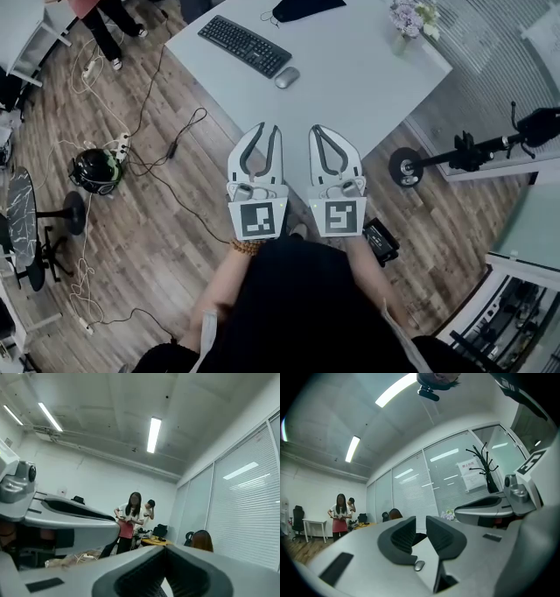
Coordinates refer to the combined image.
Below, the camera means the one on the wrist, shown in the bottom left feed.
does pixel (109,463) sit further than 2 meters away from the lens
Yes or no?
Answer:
Yes
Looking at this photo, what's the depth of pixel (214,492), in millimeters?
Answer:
About 1384 millimeters
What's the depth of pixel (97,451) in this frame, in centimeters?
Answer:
About 357.1 centimeters
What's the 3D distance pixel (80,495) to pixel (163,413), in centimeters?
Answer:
About 349.5 centimeters
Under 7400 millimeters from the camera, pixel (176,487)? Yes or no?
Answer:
Yes
